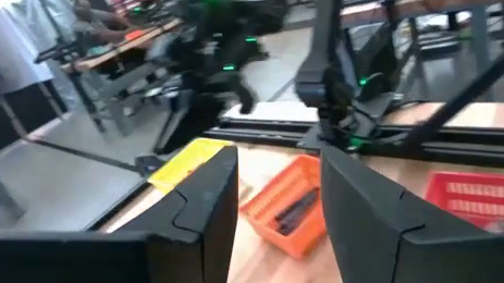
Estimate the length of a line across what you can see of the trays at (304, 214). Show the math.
Actual span ≈ 11.5 cm
Edges: (272, 179), (324, 235)
Apparent span = √((324 - 272)² + (235 - 179)²) = 76 px
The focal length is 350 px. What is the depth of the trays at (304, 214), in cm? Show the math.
Distance from the camera = focal length · actual span / apparent span = 350 · 11.5 / 76 = 53.0 cm
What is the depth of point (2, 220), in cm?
280.7
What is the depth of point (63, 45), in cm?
371.1
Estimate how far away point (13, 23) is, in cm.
386.8
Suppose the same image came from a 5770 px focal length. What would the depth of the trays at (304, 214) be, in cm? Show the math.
Distance from the camera = focal length · actual span / apparent span = 5770 · 11.5 / 76 = 873.1 cm
